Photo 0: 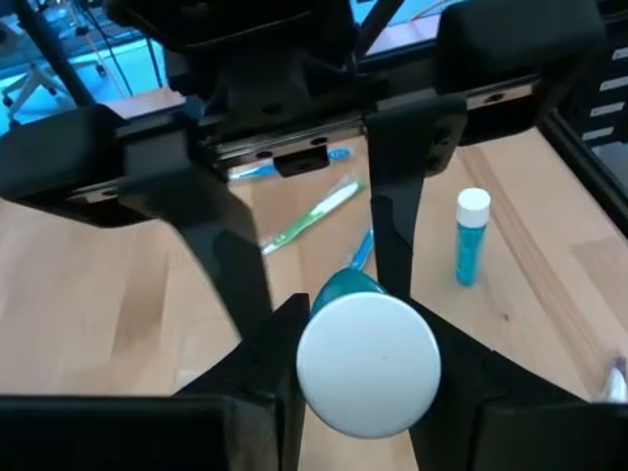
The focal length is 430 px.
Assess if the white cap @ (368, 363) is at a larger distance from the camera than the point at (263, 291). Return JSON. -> {"answer": false}
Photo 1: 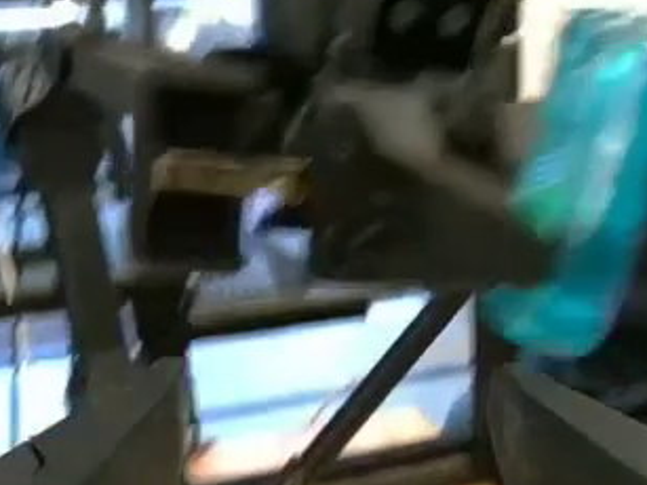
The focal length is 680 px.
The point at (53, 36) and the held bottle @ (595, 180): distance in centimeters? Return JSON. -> {"answer_cm": 42.9}
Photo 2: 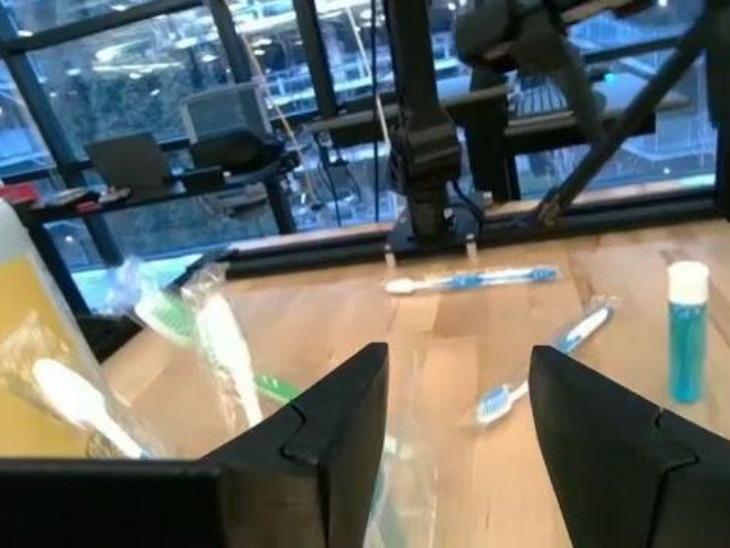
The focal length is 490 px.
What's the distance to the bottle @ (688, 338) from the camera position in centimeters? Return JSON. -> {"answer_cm": 29.1}
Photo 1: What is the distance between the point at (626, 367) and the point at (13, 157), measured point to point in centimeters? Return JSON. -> {"answer_cm": 71.4}
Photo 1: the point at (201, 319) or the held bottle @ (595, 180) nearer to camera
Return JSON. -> {"answer": "held bottle @ (595, 180)"}
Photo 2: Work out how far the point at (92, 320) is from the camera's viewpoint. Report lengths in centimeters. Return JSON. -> {"answer_cm": 63.1}
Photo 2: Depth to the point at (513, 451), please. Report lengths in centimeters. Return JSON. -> {"answer_cm": 30.8}
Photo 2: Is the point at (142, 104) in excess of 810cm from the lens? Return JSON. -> {"answer": false}
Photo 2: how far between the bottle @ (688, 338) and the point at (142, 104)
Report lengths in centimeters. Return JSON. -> {"answer_cm": 392.5}
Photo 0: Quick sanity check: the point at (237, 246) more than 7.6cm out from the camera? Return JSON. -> {"answer": true}
